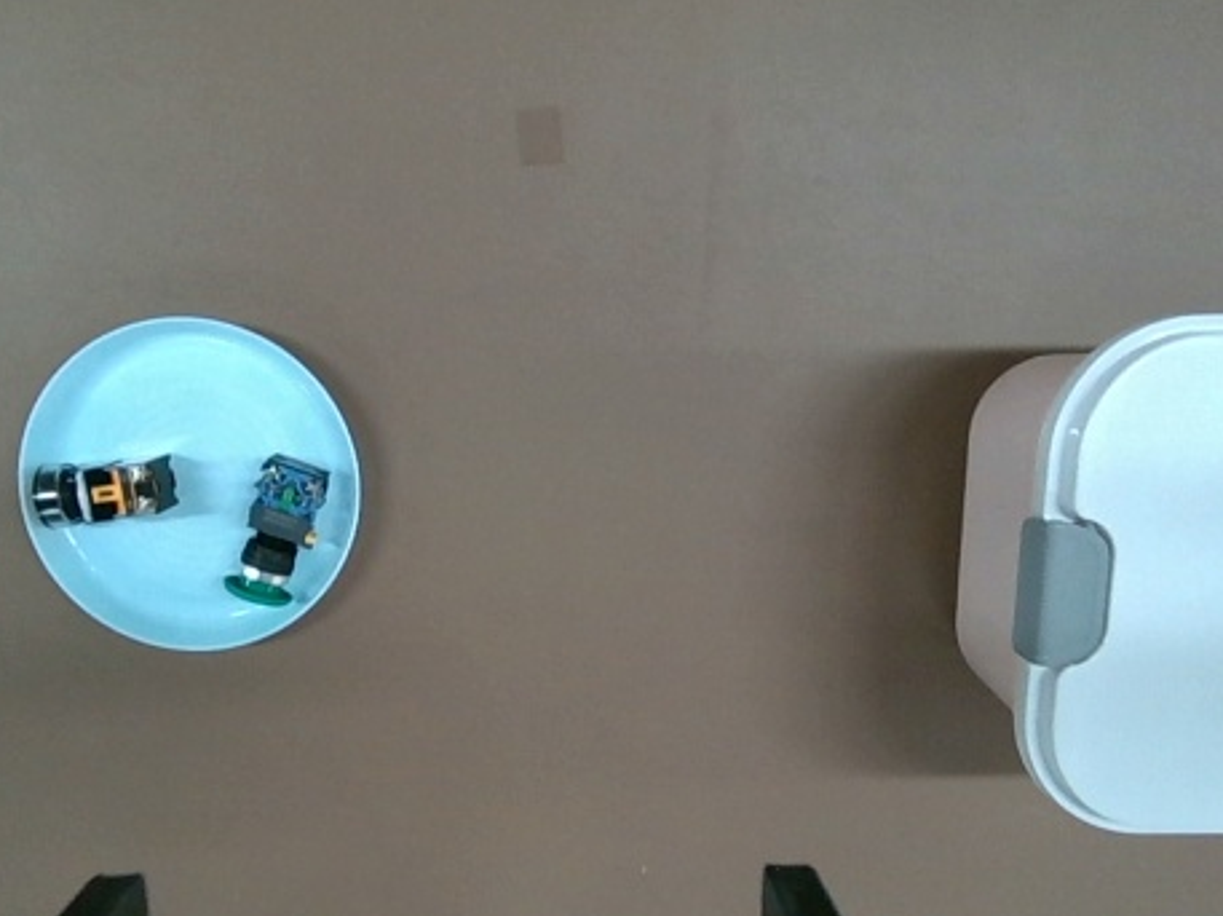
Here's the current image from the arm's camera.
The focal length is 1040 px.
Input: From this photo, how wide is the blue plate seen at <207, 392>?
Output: The physical width of the blue plate seen at <207, 392> comes out to 18.6 cm.
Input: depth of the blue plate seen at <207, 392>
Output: From the lens, the blue plate seen at <207, 392> is about 57.2 cm away.
